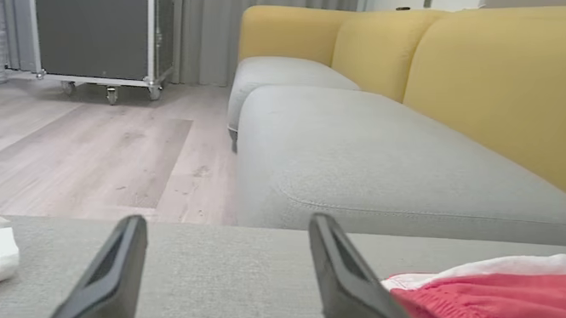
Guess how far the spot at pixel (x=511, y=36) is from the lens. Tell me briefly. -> Approximately 1.15 m.
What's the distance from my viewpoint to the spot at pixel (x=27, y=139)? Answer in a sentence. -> I'd say 1.76 m.
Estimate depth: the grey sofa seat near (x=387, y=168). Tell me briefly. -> 0.75 m or so.
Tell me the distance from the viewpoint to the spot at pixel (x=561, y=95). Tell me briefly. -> 0.93 m, roughly.
